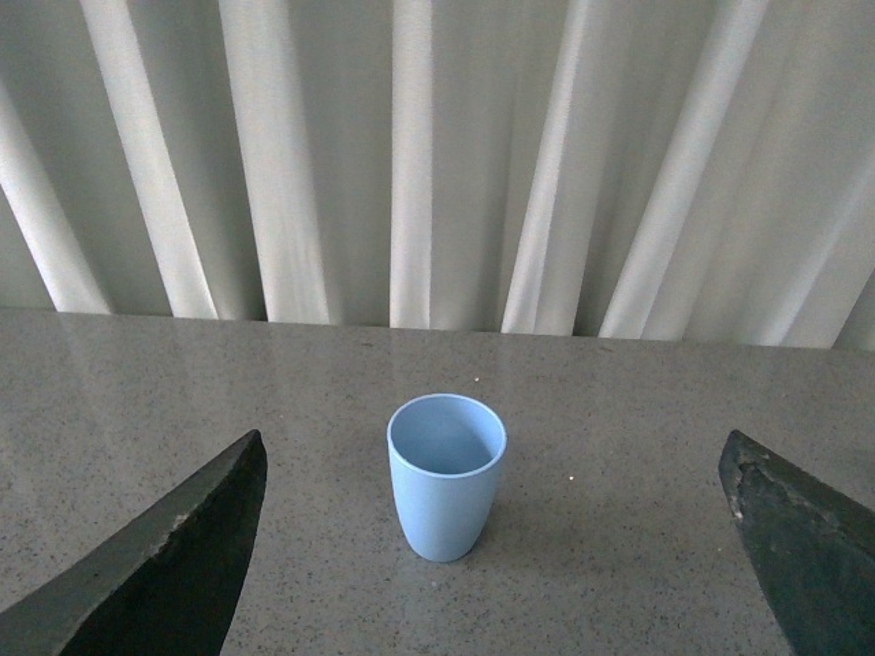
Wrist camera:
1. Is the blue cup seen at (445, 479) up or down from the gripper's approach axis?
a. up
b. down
b. down
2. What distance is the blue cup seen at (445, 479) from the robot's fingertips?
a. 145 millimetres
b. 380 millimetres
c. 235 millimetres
c. 235 millimetres
